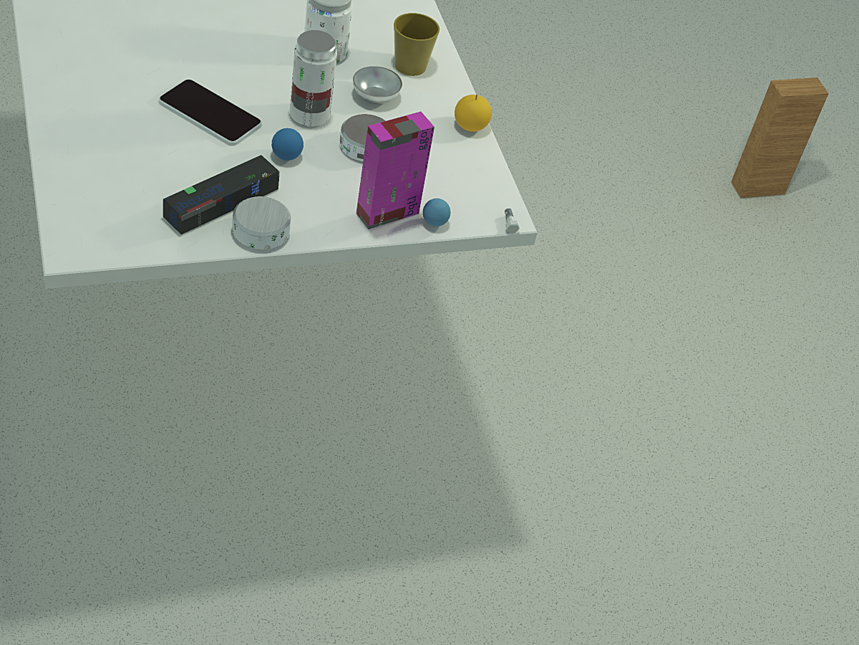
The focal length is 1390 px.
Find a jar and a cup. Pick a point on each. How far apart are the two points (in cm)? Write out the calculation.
Jar: pixel (313, 78), depth ≈ 216.8 cm
Cup: pixel (414, 42), depth ≈ 231.1 cm
Gap across the image ≈ 17.7 cm
Depth gap = 231.1 - 216.8 = 14.3 cm
Distance = √(gap across the image² + depth gap²) = √(17.7² + 14.3²) = 22.8 cm
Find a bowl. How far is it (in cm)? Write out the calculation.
Pixel: (376, 84)
Edge pixels: (353, 84), (401, 84)
Span in pixels = 401 - 353 = 48 px
Actual span ≈ 8.0 cm
Depth = focal length × actual span / span in pixels = 1390 × 8.0 / 48 = 231.7 cm
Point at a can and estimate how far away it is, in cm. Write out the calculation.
Pixel: (261, 223)
Edge pixels: (233, 220), (290, 225)
Span in pixels = √((290 - 233)² + (225 - 220)²) = 57 px
Actual span ≈ 8.3 cm
Depth = focal length × actual span / span in pixels = 1390 × 8.3 / 57 = 202.4 cm
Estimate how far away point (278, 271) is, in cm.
304.9
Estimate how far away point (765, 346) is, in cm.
310.0
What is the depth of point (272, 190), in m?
2.125
